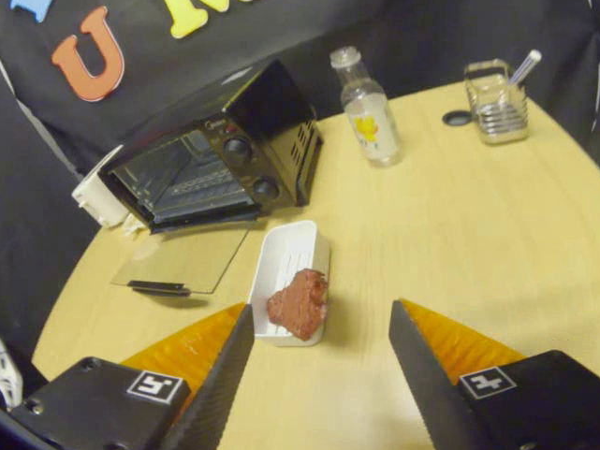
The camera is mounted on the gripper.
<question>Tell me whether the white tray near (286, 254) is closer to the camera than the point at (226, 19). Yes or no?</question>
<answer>Yes</answer>
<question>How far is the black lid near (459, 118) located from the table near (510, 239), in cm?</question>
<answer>Approximately 30.4 centimeters</answer>
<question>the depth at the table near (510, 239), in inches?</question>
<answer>Approximately 10.4 inches</answer>
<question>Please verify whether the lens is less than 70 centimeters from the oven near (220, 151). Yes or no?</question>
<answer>Yes</answer>
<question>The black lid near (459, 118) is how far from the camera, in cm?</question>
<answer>Approximately 44.9 centimeters</answer>
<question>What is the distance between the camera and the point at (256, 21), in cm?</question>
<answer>Approximately 55.5 centimeters</answer>
